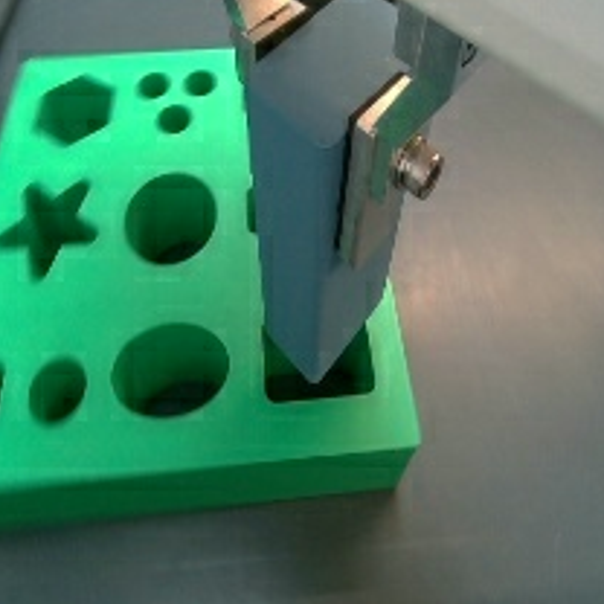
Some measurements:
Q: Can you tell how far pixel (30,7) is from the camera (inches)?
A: 16
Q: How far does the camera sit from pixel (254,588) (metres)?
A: 0.22
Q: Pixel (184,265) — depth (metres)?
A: 0.24
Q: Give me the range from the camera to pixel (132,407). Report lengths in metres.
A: 0.24
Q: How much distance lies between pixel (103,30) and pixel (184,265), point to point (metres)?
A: 0.27
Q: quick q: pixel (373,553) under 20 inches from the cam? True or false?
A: True
